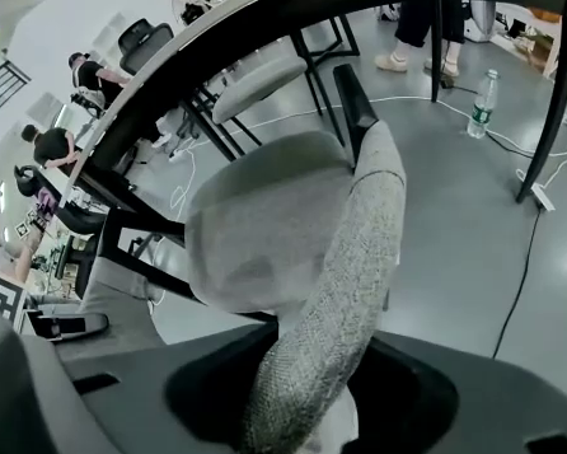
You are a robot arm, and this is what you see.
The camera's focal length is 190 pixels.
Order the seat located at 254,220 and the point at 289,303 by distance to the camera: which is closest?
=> the point at 289,303
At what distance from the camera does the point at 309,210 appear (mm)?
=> 324 mm
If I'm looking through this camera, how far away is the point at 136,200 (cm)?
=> 41.5 cm
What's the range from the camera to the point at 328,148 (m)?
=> 0.359 m
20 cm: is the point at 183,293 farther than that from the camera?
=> yep
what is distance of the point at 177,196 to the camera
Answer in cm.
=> 151.6 cm
